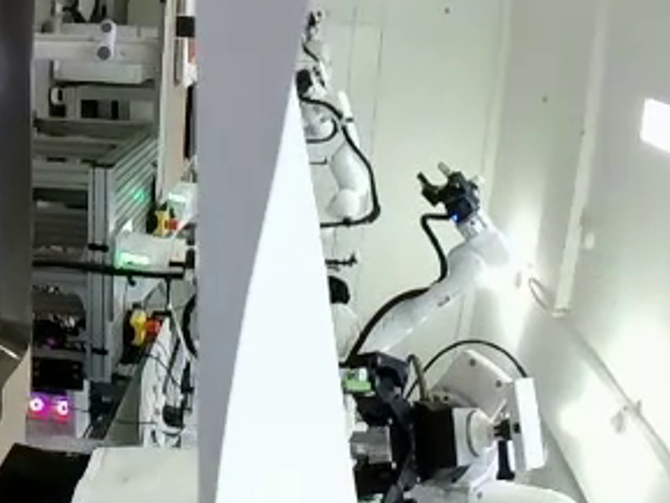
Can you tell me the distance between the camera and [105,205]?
7.176 ft

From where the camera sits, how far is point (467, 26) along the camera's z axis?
196.00 inches

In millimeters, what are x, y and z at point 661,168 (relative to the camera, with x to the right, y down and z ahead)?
(1339, -341, 3240)

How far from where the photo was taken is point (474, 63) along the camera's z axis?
16.506 ft

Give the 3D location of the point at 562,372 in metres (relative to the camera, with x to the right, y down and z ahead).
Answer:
(1.133, 0.578, 4.020)

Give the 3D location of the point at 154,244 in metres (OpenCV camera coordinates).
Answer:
(-0.544, -0.023, 2.493)

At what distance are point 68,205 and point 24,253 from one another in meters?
1.55

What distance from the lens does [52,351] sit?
233.0 cm

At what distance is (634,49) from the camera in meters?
3.50

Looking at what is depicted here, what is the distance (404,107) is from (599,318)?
196.3 centimetres

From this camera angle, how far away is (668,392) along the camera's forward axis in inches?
120.20

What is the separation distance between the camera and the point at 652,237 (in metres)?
3.29

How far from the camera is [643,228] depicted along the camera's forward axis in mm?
3383

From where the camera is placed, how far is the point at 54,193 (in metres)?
2.19

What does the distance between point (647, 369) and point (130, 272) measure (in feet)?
7.01

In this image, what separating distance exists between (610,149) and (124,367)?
7.933 ft
